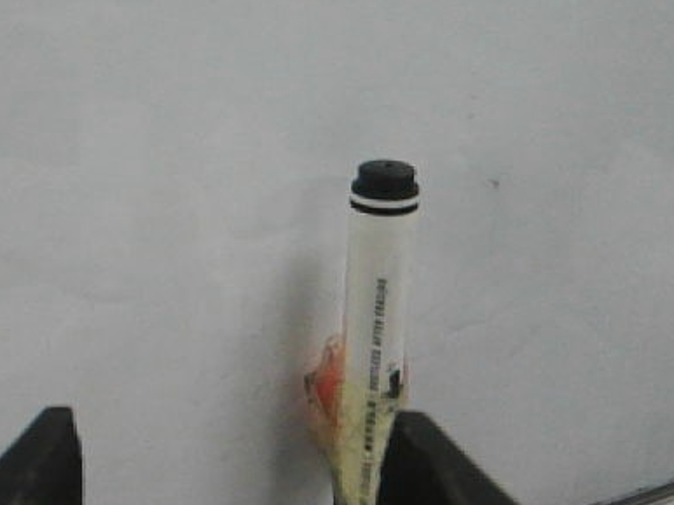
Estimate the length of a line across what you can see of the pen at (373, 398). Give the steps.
Physical size: about 1.6 cm
Opposite edges: (336, 396), (404, 401)
Size in pixels = sqrt((404 - 336)^2 + (401 - 396)^2) = 68 px
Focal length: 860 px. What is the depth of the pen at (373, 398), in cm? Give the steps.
Depth = focal length * physical size / size in pixels = 860 * 1.6 / 68 = 20.2 cm
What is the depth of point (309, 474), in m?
0.217
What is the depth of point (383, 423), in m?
0.205
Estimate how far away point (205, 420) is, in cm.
19.2
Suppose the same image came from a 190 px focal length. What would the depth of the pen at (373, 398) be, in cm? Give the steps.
Depth = focal length * physical size / size in pixels = 190 * 1.6 / 68 = 4.5 cm
